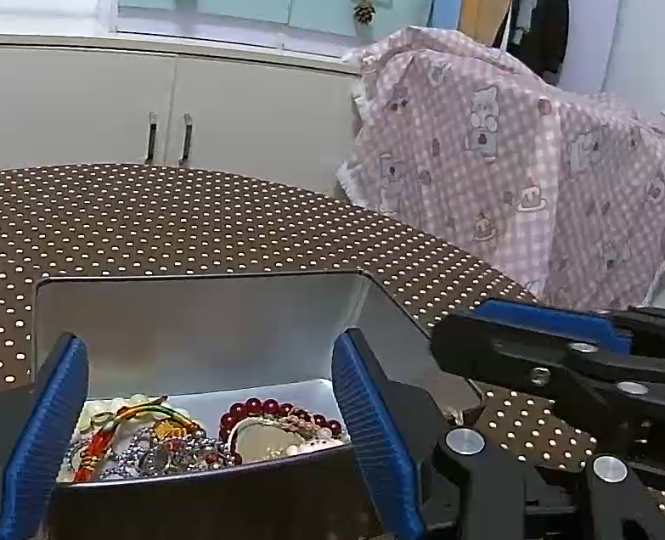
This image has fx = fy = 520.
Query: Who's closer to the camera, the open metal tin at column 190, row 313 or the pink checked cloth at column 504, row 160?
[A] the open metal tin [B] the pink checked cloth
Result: [A] the open metal tin
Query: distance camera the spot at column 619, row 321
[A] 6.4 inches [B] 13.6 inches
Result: [A] 6.4 inches
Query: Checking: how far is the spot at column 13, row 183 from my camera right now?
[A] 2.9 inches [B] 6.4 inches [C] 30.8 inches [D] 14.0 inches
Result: [D] 14.0 inches
